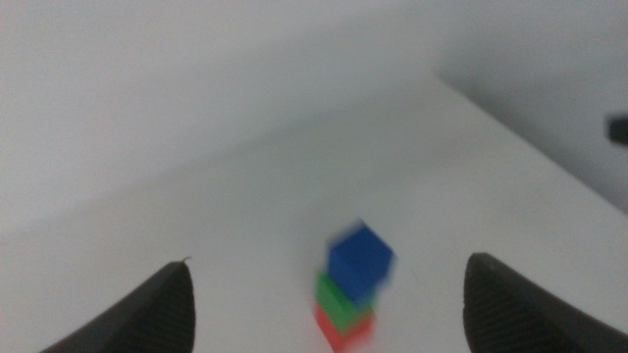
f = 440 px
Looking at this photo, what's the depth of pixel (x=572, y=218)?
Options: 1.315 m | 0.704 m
0.704 m

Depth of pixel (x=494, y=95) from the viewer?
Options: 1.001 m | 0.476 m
1.001 m

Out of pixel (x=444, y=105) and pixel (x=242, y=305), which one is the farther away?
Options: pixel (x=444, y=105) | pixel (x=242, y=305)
pixel (x=444, y=105)

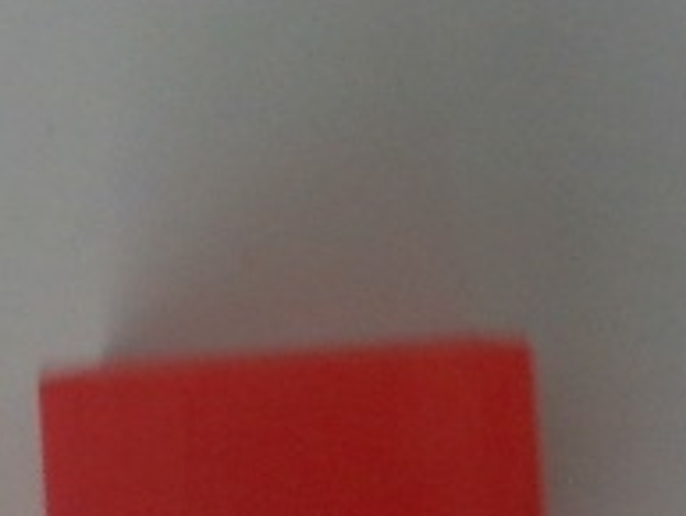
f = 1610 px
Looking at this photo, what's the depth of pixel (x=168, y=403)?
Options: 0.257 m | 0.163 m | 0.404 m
0.163 m

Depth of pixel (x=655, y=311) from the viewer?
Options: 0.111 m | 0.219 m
0.219 m

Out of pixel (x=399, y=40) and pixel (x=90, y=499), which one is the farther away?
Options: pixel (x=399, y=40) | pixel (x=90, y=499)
pixel (x=399, y=40)

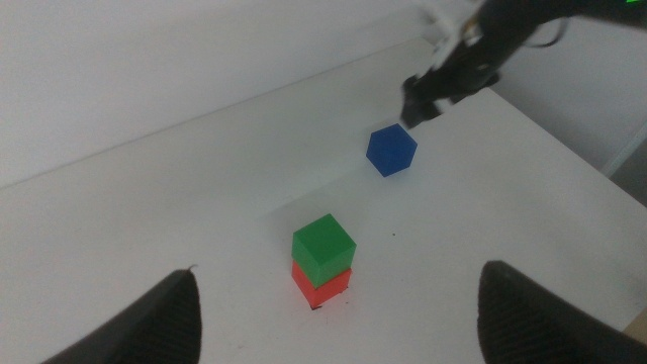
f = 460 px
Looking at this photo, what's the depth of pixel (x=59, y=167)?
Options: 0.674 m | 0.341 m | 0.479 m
0.674 m

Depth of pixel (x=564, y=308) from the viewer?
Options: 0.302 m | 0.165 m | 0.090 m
0.090 m

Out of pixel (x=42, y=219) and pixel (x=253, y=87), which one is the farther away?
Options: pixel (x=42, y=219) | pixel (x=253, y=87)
pixel (x=253, y=87)

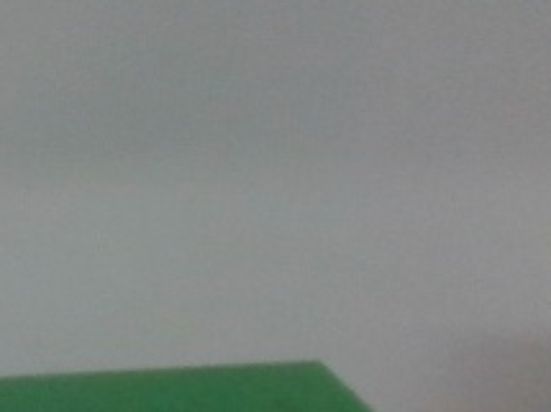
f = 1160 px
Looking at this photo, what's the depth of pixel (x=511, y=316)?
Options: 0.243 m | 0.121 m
0.243 m

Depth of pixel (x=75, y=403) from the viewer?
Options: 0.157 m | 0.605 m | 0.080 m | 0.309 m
0.157 m

